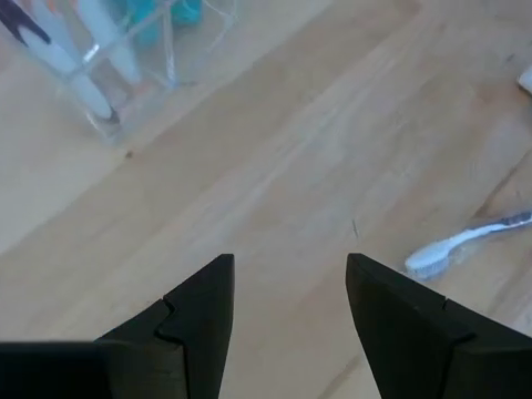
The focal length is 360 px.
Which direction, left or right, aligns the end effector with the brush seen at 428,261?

Right

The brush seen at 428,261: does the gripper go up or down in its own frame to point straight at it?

Down

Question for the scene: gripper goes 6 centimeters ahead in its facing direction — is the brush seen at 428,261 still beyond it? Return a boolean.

True

